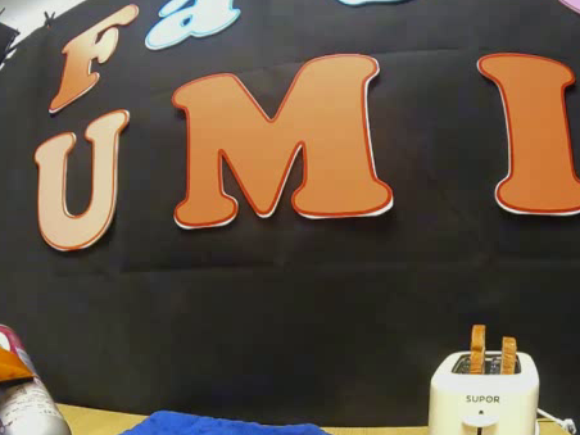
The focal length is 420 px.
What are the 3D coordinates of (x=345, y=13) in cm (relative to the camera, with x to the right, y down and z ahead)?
(9.8, -44.7, 68.2)

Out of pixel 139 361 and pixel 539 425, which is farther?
pixel 139 361

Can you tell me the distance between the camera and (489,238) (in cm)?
53.2

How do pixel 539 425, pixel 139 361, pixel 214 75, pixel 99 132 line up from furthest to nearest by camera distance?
pixel 99 132
pixel 214 75
pixel 139 361
pixel 539 425

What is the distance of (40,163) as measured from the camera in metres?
0.895

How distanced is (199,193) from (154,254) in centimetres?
15.1

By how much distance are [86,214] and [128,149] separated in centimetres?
17.7

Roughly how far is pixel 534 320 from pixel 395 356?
0.221m

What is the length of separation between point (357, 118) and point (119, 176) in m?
0.472

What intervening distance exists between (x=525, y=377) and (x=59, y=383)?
0.898 metres

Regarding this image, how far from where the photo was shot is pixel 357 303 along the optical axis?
0.591 metres

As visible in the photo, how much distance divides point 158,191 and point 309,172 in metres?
0.288

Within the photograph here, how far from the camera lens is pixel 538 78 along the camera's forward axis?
51.9 centimetres

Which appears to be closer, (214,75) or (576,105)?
(576,105)

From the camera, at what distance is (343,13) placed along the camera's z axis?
68.5 cm

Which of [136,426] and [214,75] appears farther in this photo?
[214,75]

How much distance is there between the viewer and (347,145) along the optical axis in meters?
0.624

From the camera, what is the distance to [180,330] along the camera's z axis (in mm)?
677

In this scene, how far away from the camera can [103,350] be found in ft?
2.365

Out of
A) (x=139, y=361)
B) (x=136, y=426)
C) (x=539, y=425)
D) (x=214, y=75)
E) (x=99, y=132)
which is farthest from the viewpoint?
(x=99, y=132)

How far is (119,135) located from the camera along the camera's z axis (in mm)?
808

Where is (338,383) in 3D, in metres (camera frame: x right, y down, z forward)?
(0.077, 0.291, 0.589)

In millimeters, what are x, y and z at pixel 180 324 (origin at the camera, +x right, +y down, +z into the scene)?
(-195, 206, 679)
